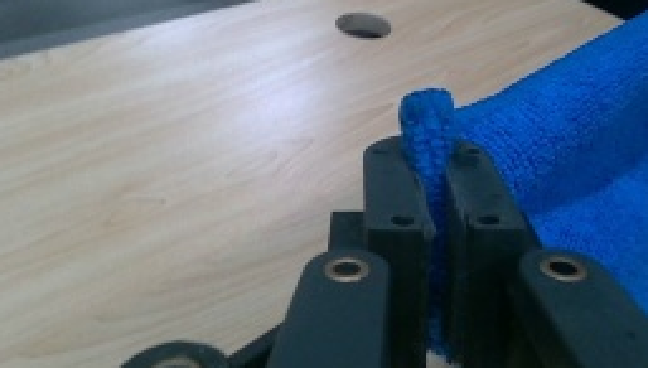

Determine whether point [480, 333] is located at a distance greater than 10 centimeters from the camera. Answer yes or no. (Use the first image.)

No

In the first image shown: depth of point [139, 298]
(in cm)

~26.0 centimeters

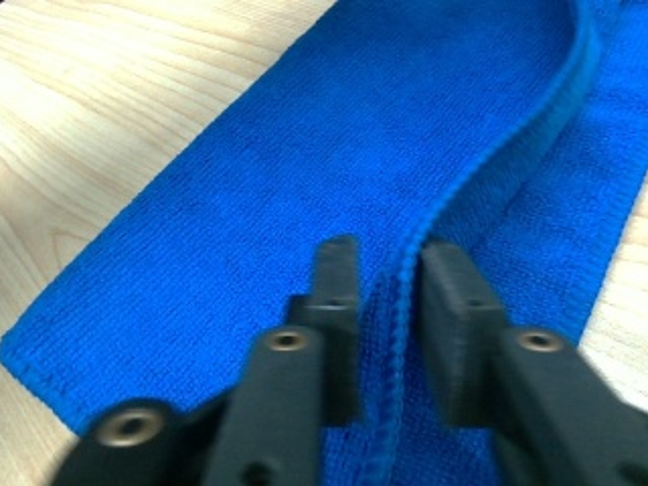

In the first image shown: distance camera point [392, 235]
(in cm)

~7.7 centimeters

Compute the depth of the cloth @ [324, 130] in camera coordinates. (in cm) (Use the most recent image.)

~17.3 centimeters

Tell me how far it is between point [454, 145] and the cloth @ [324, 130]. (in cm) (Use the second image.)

~5.1 centimeters

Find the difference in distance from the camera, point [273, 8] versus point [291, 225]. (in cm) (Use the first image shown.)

~18.5 centimeters

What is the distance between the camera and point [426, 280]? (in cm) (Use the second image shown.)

~8.9 centimeters

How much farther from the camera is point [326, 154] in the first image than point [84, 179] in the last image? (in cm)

13.5 centimeters

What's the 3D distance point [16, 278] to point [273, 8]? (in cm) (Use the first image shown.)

~31.2 centimeters

